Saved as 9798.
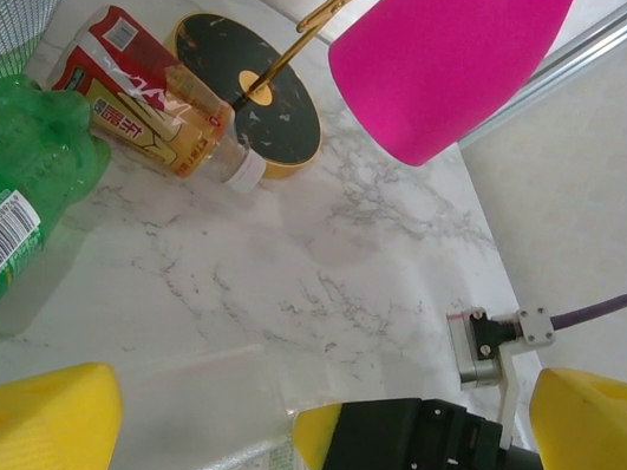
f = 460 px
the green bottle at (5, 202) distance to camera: 6.9 inches.
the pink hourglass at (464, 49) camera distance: 7.8 inches.
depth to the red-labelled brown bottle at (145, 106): 10.4 inches.
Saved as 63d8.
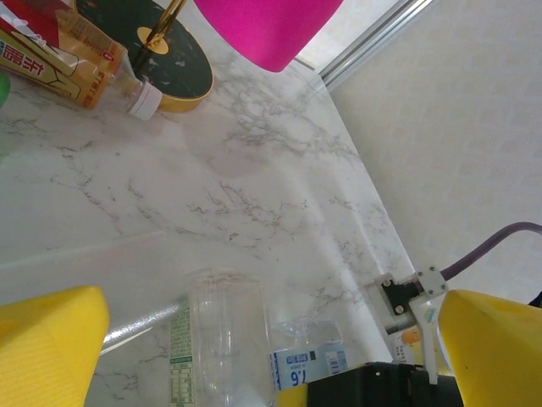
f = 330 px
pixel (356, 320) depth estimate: 15.9 inches.
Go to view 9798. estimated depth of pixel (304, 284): 14.2 inches.
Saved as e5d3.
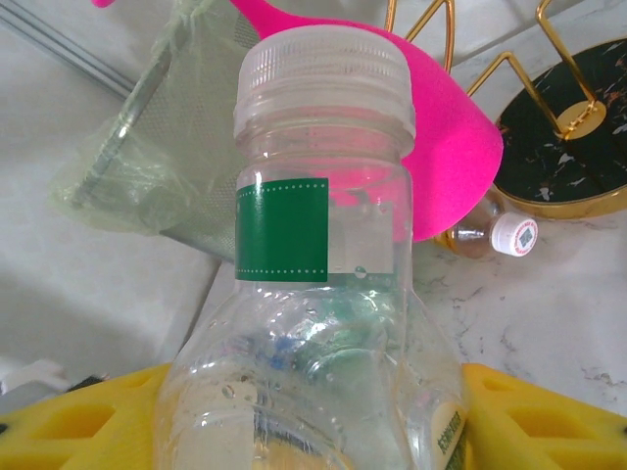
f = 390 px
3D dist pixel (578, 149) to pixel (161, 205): 12.8 inches.
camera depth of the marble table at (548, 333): 10.3 inches.
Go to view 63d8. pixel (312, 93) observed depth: 26.5 inches.
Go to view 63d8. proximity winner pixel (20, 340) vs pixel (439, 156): Pixel (20, 340).
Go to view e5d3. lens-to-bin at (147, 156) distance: 10.7 inches.
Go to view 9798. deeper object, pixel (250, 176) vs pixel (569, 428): Pixel (250, 176).
